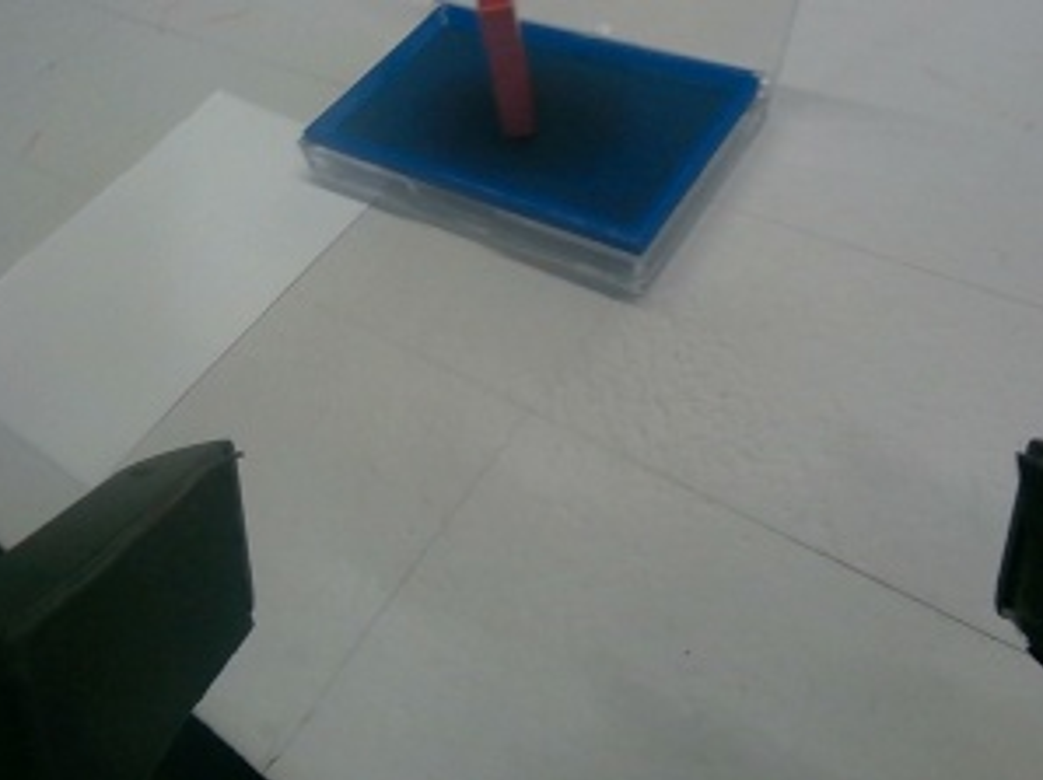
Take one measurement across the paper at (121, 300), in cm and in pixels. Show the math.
Actual size ≈ 14.5 cm
Opposite edges: (4, 418), (296, 126)
Size in the image = √((296 - 4)² + (418 - 126)²) = 413 px
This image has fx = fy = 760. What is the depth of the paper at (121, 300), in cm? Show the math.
Depth = focal length × actual size / size in the image = 760 × 14.5 / 413 = 26.7 cm
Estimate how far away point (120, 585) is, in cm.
6.6
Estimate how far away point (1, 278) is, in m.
0.274
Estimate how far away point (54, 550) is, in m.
0.066
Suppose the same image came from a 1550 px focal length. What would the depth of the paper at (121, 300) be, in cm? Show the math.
Depth = focal length × actual size / size in the image = 1550 × 14.5 / 413 = 54.4 cm
